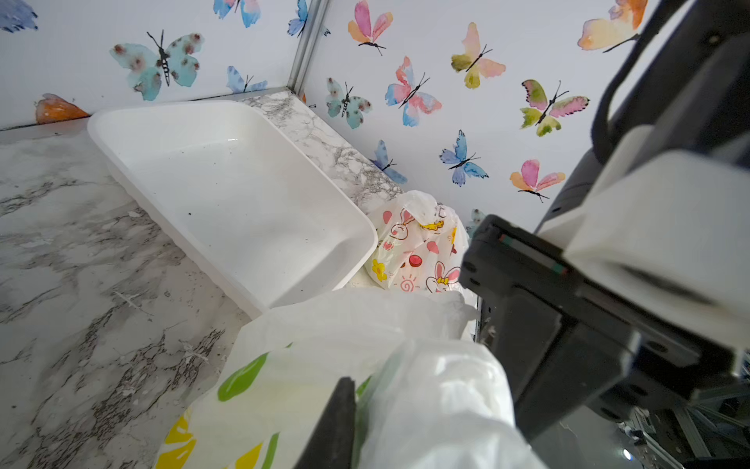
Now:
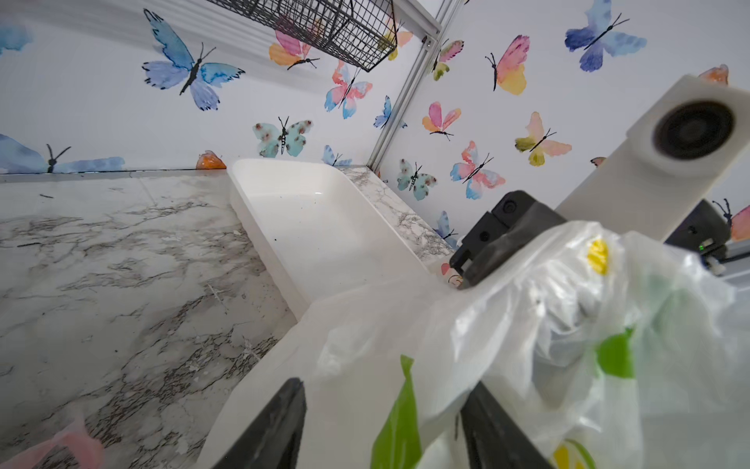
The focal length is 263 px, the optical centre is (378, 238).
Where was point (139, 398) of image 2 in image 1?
[69, 445]
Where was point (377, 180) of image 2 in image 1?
[303, 107]
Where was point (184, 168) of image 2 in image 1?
[18, 125]
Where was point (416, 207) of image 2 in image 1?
[351, 138]
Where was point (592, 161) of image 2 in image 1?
[523, 84]
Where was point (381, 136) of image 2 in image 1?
[300, 47]
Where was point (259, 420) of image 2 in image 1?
on the gripper
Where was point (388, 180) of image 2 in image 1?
[315, 105]
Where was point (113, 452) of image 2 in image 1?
out of view
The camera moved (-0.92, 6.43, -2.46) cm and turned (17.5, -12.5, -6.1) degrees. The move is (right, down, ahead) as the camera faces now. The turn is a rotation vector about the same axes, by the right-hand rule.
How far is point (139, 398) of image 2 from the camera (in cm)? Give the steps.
Same point in image 1: (69, 445)
Lens distortion: small, but non-square pixels can throw off triangulation
Depth by eye ≈ 23.8 cm
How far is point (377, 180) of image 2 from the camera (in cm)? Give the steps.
Same point in image 1: (303, 107)
Lens distortion: small, but non-square pixels can throw off triangulation
Depth by eye ≈ 83.9 cm
